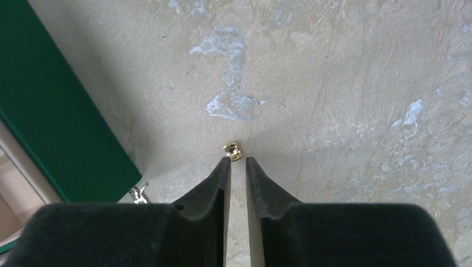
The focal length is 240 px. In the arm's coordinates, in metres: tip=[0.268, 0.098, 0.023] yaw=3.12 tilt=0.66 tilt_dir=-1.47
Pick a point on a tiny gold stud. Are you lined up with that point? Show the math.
Tiny gold stud: at (231, 148)
Spot straight below the gripper: (240, 154)
Error right in the image ≈ -0.005 m
Error up in the image ≈ 0.004 m
Image right, in the arm's axes = (cos(yaw), sin(yaw)) = (cos(3.12), sin(3.12)) = (-1.000, 0.022)
Image up, in the arm's axes = (-sin(yaw), cos(yaw)) = (-0.022, -1.000)
Move = error right * image right + error up * image up = -0.005 * (-1.000, 0.022) + 0.004 * (-0.022, -1.000) = (0.005, -0.004) m
Goal = tip + move = (0.268, 0.098) + (0.005, -0.004) = (0.273, 0.094) m
Length of the move = sqrt(0.005^2 + (-0.004)^2) = 0.006 m
Lined up (within 0.02 m)? 0.006 < 0.02, so yes
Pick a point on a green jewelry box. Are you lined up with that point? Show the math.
Green jewelry box: at (54, 125)
Spot straight below the gripper: (240, 154)
Error right in the image ≈ -0.096 m
Error up in the image ≈ 0.027 m
Image right, in the arm's axes = (cos(yaw), sin(yaw)) = (cos(3.12), sin(3.12)) = (-1.000, 0.022)
Image up, in the arm's axes = (-sin(yaw), cos(yaw)) = (-0.022, -1.000)
Move = error right * image right + error up * image up = -0.096 * (-1.000, 0.022) + 0.027 * (-0.022, -1.000) = (0.095, -0.029) m
Goal = tip + move = (0.268, 0.098) + (0.095, -0.029) = (0.363, 0.069) m
Length of the move = sqrt(0.095^2 + (-0.029)^2) = 0.099 m
Lined up (within 0.02 m)? 0.099 >= 0.02, so no
